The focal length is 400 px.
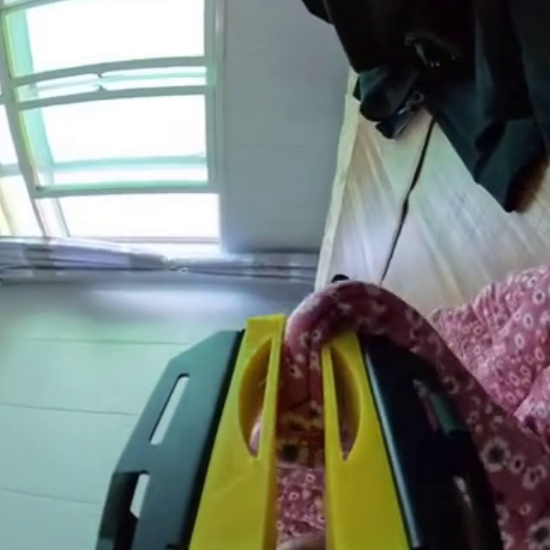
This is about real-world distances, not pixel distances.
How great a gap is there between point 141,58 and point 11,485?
2.736 meters

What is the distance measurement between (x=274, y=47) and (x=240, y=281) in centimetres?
186.7

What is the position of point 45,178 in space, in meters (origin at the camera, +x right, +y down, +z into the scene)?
(-1.832, -0.821, 2.877)

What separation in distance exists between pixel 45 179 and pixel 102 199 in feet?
1.667

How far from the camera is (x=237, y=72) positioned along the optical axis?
230.3 cm

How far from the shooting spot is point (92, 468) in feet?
6.712

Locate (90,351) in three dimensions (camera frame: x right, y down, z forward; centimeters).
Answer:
(-137.9, 52.9, 272.7)

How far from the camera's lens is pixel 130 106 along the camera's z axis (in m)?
2.561

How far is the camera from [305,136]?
2.569 meters

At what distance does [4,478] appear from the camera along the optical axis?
6.179 feet

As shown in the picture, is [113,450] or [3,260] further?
[3,260]

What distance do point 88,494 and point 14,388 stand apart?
1.025 m

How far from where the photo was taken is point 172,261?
313.2cm

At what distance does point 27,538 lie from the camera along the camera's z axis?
1.634m

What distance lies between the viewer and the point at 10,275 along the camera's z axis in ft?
10.365

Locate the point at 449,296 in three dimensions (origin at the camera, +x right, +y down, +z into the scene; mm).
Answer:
(304, 32, 648)

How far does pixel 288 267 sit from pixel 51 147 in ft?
6.912

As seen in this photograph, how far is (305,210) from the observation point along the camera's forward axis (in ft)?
9.766

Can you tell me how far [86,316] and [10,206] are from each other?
4.010 ft

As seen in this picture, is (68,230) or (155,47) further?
(68,230)
